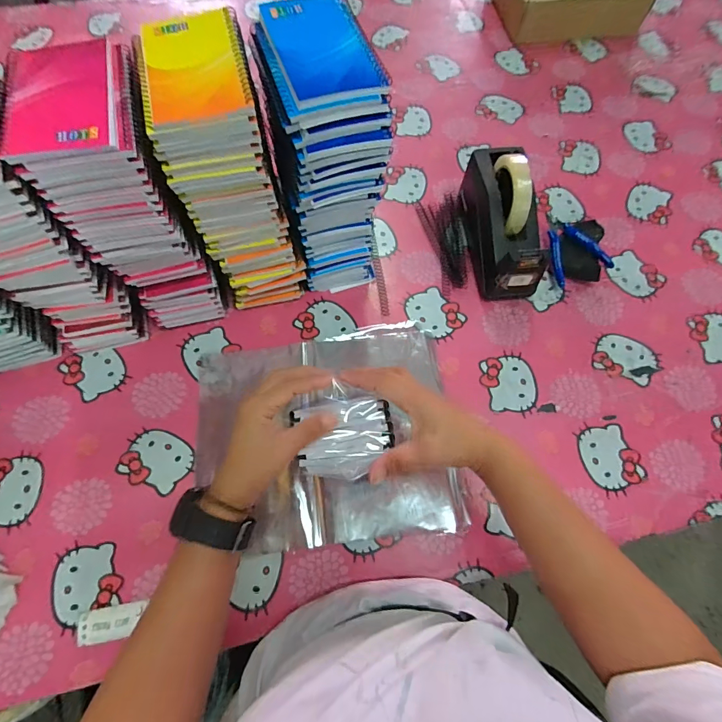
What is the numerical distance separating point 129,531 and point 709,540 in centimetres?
155.2

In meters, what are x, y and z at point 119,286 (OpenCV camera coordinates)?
(-0.294, -0.090, 0.469)

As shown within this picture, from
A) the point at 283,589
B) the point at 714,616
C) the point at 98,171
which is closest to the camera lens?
the point at 98,171

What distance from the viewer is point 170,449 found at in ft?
1.596

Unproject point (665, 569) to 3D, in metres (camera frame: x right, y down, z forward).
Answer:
(0.990, 0.677, 1.252)

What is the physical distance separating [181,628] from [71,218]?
361 mm

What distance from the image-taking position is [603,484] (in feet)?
1.595

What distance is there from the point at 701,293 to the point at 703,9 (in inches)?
31.88

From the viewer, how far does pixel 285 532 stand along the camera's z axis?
45.4cm

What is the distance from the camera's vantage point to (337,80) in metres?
0.324

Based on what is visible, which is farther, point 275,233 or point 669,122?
point 669,122

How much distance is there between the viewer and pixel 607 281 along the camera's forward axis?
58.1cm

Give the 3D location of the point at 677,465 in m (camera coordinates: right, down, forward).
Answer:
(0.404, 0.134, 0.492)

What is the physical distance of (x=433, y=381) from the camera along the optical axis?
0.523m

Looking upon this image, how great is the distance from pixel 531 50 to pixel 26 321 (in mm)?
1014

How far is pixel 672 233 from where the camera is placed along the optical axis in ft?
2.037

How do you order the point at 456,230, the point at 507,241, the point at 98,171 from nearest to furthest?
the point at 98,171 → the point at 507,241 → the point at 456,230

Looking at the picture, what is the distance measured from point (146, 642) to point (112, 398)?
12.70 inches

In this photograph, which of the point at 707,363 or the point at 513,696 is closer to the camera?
the point at 513,696

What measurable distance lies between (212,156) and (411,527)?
0.441 meters

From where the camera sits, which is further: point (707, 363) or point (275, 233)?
point (707, 363)

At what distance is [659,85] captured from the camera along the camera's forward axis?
75.9 cm

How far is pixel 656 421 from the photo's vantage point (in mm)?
517
